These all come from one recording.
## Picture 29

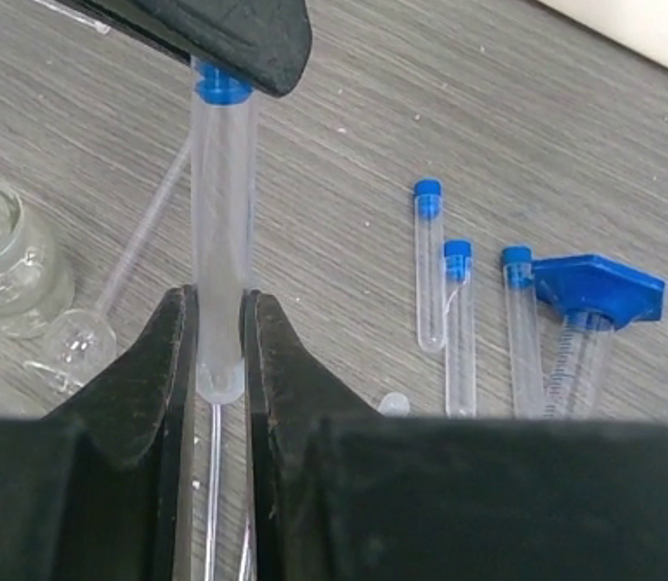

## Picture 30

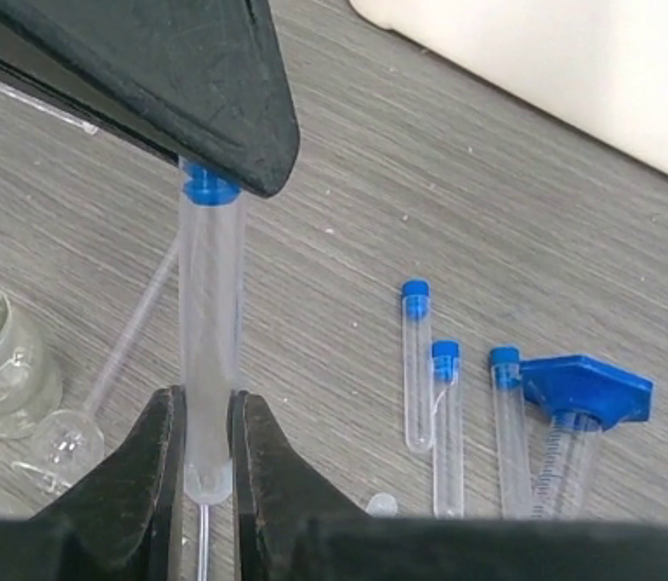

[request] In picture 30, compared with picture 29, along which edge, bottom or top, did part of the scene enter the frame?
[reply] Top.
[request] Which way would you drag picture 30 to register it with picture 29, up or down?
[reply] Up.
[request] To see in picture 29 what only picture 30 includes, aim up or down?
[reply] Up.
